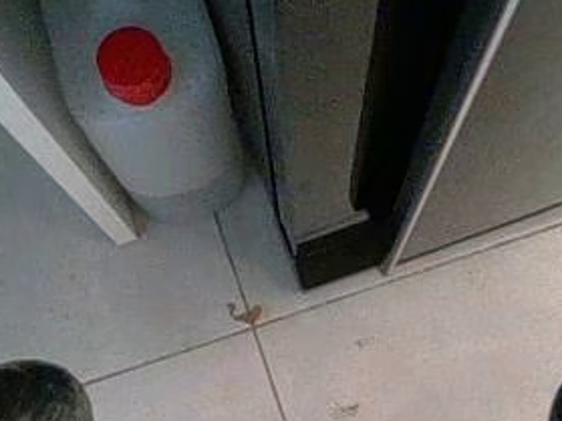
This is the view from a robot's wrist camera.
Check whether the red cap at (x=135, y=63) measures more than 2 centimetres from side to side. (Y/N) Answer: Y
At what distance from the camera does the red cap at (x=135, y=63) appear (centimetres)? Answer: Approx. 49.2 centimetres
